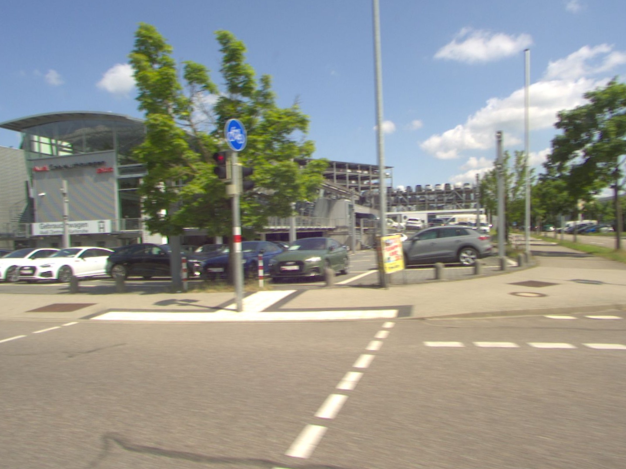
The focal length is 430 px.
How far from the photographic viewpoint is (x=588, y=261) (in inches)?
704

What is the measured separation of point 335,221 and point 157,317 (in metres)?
43.9

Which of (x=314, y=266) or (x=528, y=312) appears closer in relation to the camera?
(x=528, y=312)

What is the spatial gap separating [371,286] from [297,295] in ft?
6.94

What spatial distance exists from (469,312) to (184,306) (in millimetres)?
5911

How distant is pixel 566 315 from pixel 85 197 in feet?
122

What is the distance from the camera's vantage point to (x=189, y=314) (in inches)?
335

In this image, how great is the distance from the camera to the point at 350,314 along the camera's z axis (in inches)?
320

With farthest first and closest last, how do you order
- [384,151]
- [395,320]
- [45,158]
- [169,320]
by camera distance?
[45,158]
[384,151]
[169,320]
[395,320]

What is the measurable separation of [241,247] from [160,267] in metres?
9.31

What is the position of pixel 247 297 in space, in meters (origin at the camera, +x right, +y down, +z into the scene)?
(-1.54, 1.44, 10.04)

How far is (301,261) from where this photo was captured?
1292cm

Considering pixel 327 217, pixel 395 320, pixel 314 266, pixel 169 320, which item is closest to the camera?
pixel 395 320

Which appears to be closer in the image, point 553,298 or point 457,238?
point 553,298

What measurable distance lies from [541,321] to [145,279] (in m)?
15.0

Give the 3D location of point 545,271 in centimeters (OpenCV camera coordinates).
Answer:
(777, 119, 1424)

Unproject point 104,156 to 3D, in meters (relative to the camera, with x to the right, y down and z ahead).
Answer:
(-17.12, -6.13, 35.25)

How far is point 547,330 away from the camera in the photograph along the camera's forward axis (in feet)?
21.5

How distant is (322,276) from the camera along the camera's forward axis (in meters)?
13.1

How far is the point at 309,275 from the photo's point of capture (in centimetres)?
1274

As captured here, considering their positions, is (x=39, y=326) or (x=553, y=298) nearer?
(x=39, y=326)

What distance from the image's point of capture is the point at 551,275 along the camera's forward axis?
1312 cm

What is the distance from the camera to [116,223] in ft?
115
